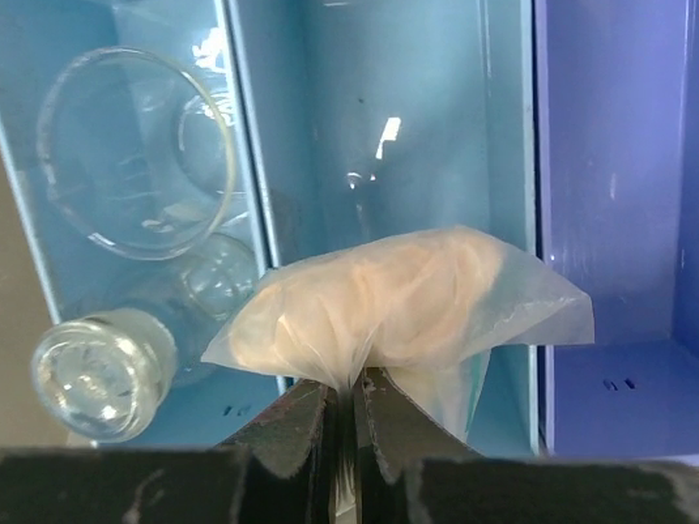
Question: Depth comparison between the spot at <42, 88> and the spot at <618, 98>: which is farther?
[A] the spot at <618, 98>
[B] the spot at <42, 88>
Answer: A

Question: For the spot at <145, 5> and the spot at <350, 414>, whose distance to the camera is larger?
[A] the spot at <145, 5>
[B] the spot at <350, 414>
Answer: A

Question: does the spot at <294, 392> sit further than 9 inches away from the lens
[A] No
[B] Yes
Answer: A

